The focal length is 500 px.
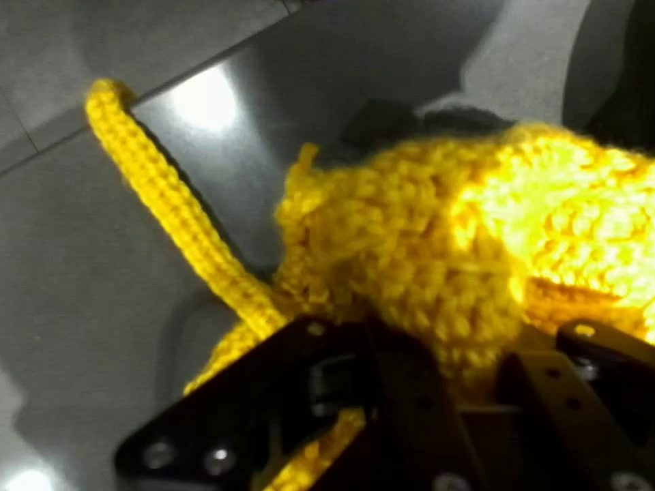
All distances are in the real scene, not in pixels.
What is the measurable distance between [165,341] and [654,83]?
0.196 m

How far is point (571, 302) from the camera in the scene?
0.436 ft

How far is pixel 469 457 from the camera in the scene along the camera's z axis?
7.4 cm

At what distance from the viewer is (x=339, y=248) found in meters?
0.125

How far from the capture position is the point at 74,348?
18.0cm

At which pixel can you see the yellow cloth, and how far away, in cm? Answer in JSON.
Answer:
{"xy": [436, 239], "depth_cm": 11.7}

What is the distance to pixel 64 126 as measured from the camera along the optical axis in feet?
3.457

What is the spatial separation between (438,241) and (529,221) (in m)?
0.027

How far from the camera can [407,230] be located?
12.1 centimetres

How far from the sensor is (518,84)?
0.175m

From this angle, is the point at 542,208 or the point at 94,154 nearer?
the point at 542,208

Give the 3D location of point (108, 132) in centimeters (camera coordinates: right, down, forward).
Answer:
(-7.2, -3.7, 16.6)

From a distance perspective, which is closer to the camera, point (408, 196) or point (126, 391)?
point (408, 196)

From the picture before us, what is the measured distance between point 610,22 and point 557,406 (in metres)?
0.147

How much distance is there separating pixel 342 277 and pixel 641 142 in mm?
127

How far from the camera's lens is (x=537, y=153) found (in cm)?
13.0

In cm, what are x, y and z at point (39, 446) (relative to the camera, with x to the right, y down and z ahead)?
(-10.6, 7.4, 18.4)

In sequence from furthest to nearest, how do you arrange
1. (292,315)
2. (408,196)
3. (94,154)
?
1. (94,154)
2. (292,315)
3. (408,196)
